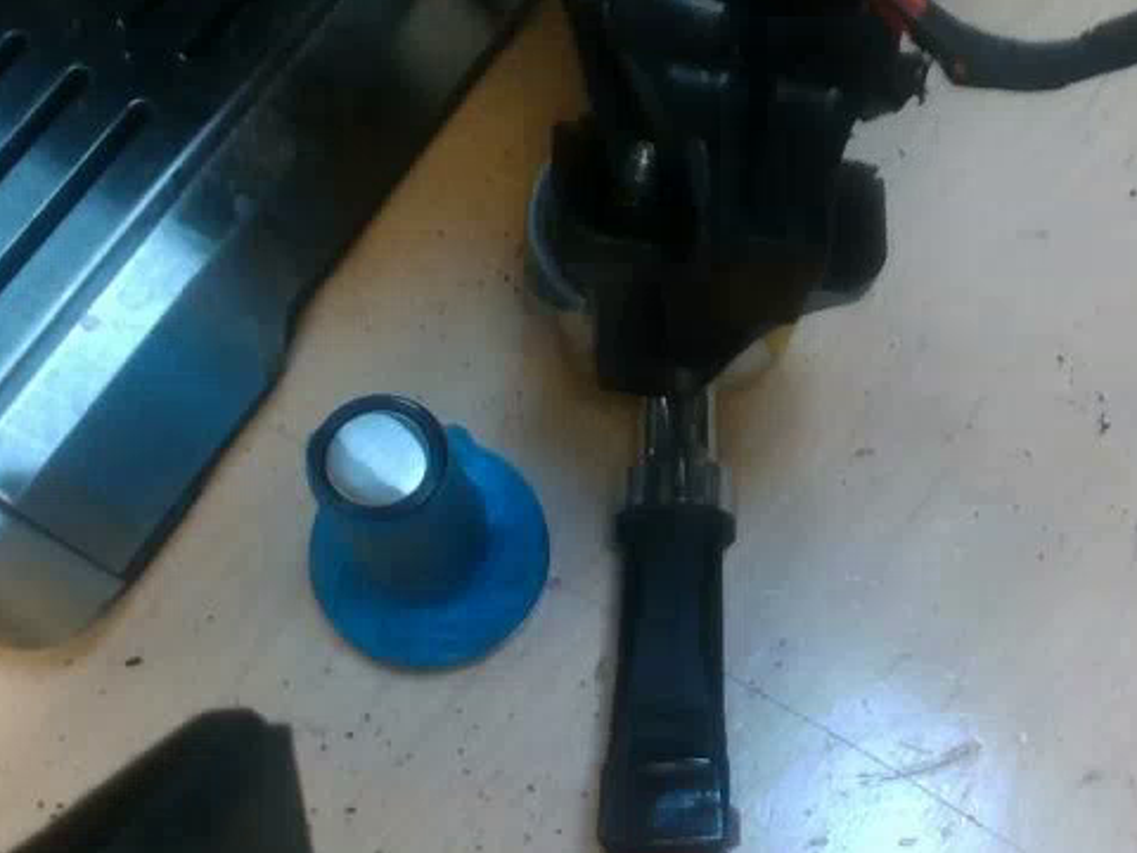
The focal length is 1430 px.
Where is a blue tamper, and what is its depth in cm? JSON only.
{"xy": [432, 541], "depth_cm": 26.4}
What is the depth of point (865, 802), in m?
0.301
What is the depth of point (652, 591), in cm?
29.1
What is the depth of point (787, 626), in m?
0.313
